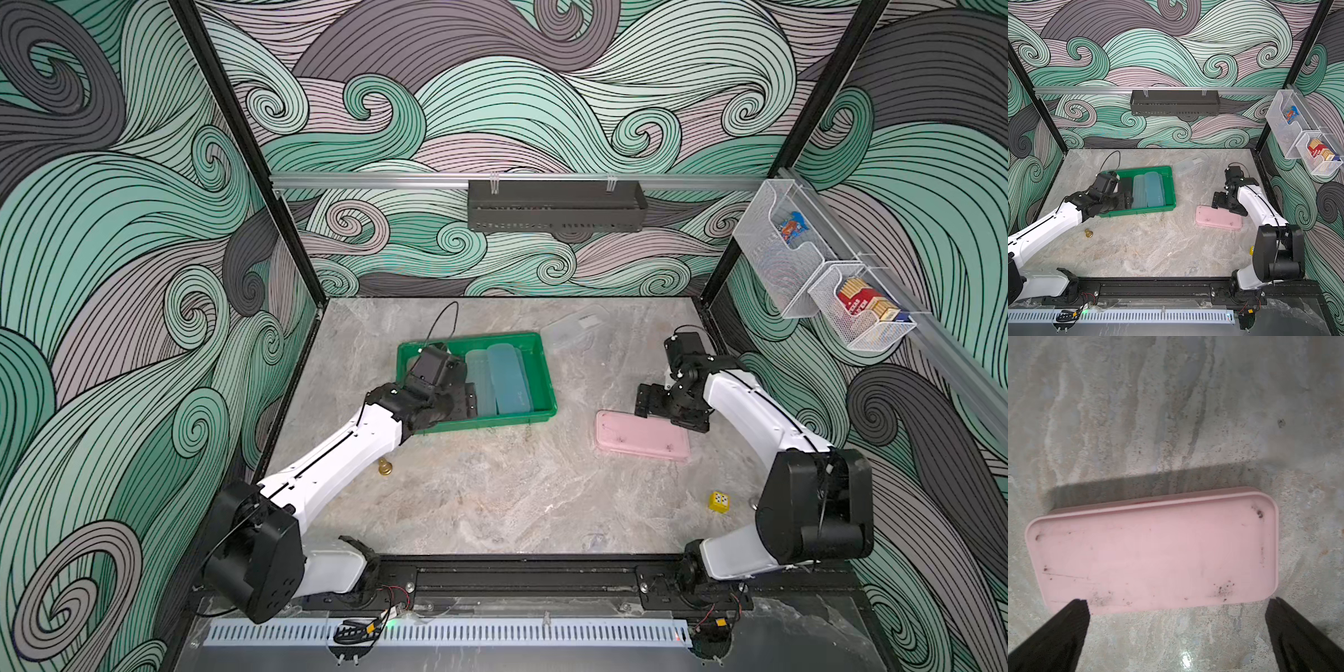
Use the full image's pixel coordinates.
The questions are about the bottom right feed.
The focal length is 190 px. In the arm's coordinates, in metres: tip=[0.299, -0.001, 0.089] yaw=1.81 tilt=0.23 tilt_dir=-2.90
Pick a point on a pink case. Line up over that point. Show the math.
Pink case: pixel (1153, 551)
Going straight down, the gripper lands at: (1172, 555)
Offset right in the image ≈ -0.015 m
Offset up in the image ≈ 0.003 m
Image right, in the arm's axes = (cos(yaw), sin(yaw)) = (cos(1.81), sin(1.81)) = (-0.237, 0.972)
Image up, in the arm's axes = (-sin(yaw), cos(yaw)) = (-0.972, -0.237)
Move = offset right × image right + offset up × image up = -0.015 × (-0.237, 0.972) + 0.003 × (-0.972, -0.237) = (0.001, -0.015) m
Goal = tip + move = (0.299, -0.001) + (0.001, -0.015) = (0.300, -0.016) m
Length of the move = √(0.001² + (-0.015)²) = 0.015 m
Already lined up (within 0.02 m)? 0.015 < 0.02, so yes
